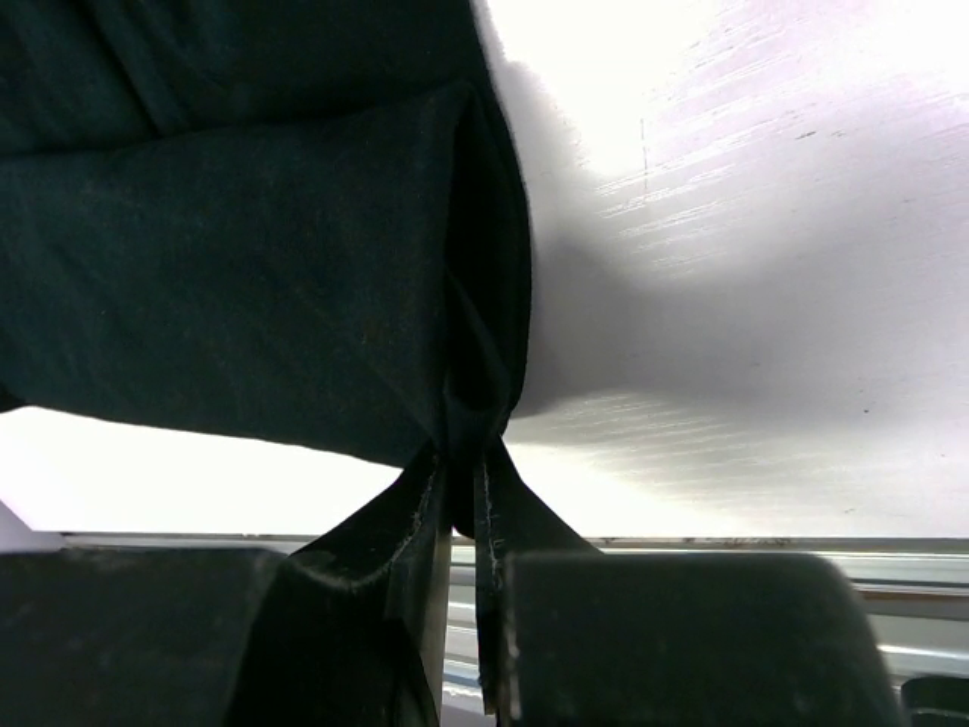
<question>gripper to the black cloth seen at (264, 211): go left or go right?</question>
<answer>Left</answer>
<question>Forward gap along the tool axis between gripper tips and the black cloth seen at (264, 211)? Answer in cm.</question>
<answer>Roughly 4.5 cm</answer>
